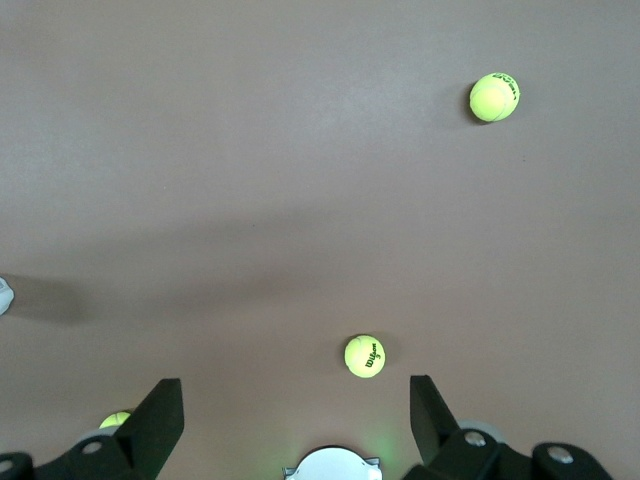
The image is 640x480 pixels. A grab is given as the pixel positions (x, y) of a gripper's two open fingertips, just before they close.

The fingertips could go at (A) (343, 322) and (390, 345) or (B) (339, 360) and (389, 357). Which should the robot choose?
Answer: B

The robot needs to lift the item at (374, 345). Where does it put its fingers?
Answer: [[339, 358], [388, 348]]

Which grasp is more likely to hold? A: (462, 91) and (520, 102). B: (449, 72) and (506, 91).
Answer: A

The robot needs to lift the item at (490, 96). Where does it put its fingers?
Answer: [[485, 68], [496, 127]]

